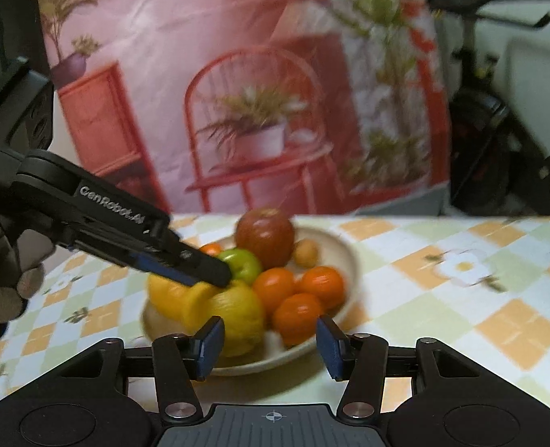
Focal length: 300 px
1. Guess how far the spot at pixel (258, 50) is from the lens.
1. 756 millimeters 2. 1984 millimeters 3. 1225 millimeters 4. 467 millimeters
1. 756 millimeters
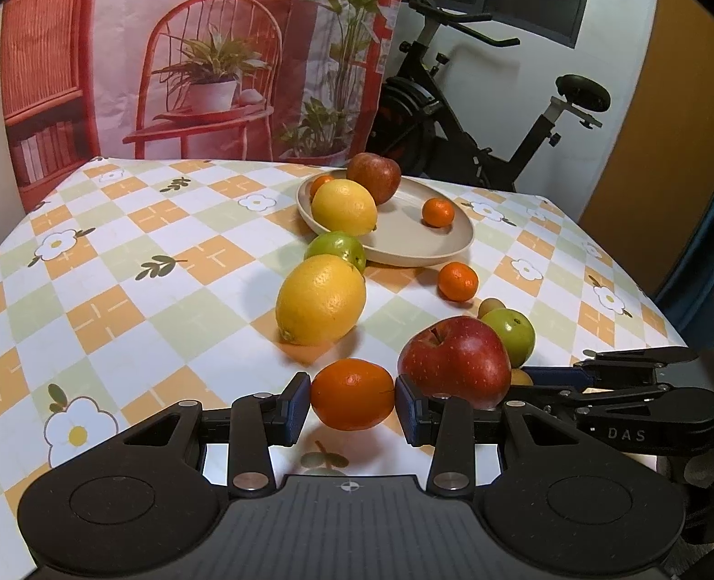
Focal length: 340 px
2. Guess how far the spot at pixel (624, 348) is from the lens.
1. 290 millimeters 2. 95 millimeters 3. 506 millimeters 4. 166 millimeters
1. 290 millimeters
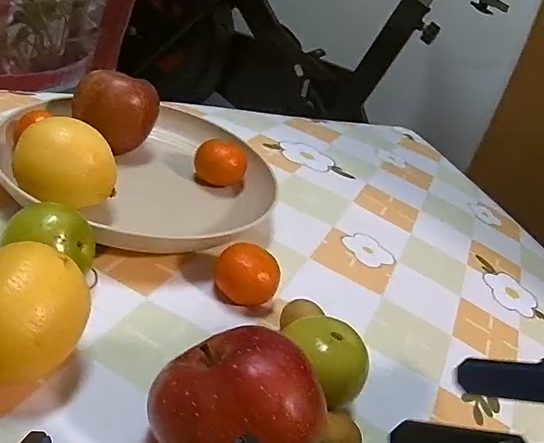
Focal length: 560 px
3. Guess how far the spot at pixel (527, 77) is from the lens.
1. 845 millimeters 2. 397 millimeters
1. 845 millimeters
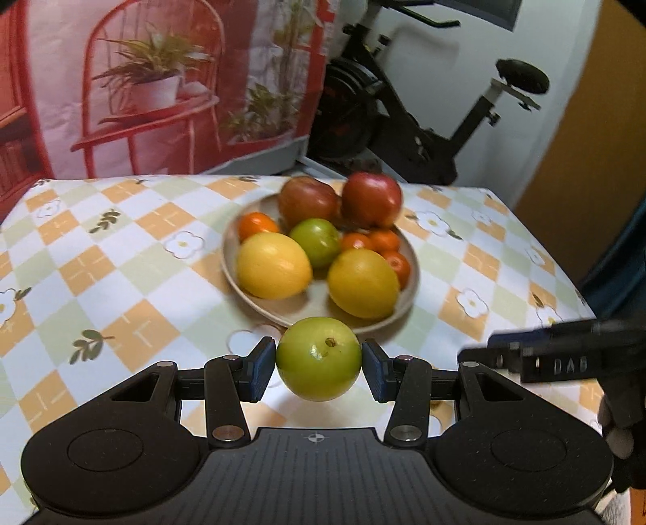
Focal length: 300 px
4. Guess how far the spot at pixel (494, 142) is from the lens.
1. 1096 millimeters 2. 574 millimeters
1. 1096 millimeters
